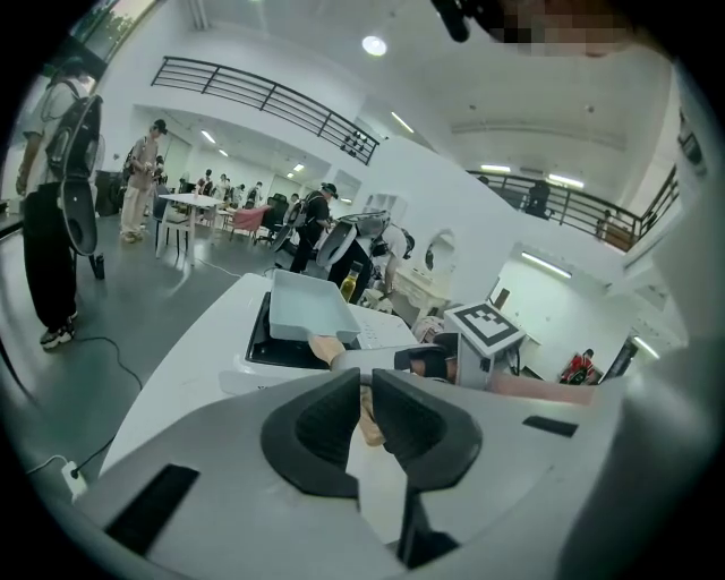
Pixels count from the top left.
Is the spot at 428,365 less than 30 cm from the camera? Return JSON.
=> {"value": true}
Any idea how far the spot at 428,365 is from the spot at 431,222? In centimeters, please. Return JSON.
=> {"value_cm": 259.8}
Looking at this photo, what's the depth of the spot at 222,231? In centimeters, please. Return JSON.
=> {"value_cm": 306.1}
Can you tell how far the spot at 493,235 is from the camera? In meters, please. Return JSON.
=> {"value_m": 1.711}
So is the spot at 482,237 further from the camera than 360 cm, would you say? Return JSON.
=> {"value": false}
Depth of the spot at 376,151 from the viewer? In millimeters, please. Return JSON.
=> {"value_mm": 3772}
